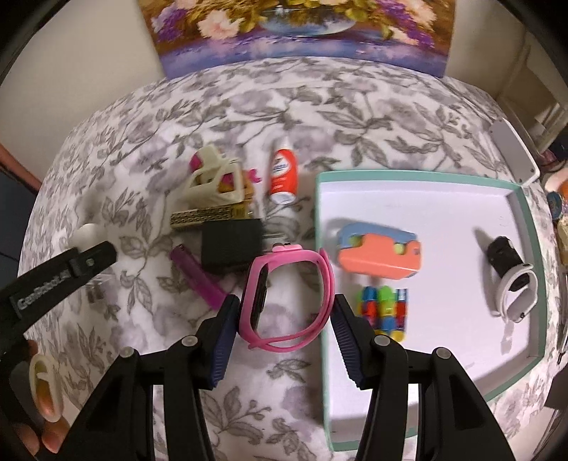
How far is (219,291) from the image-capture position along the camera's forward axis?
6.91 inches

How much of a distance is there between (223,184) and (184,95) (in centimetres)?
27.1

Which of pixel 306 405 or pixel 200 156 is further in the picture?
pixel 200 156

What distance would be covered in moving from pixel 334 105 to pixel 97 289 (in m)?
0.391

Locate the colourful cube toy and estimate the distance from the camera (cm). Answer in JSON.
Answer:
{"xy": [383, 309], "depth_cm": 13.0}

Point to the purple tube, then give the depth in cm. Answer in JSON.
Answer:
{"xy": [199, 277], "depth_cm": 17.7}

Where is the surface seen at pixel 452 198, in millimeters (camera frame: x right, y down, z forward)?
(186, -49, 182)

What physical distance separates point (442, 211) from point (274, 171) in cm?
17.6

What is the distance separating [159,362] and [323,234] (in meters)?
0.157

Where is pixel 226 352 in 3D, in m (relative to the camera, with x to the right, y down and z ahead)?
(-0.024, 0.047, 0.083)

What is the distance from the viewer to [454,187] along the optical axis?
0.581 feet

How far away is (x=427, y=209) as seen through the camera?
0.598ft

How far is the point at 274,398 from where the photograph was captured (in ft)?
0.497

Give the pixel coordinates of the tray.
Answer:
[525, 199]

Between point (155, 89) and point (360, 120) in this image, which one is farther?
point (155, 89)

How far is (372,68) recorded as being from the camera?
26.6 centimetres

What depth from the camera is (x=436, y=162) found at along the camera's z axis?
0.200 m

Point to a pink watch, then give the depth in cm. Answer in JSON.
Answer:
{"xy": [288, 298], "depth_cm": 17.7}

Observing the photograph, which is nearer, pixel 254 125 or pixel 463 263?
pixel 463 263

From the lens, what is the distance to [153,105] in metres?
0.304

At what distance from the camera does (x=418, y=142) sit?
8.29 inches
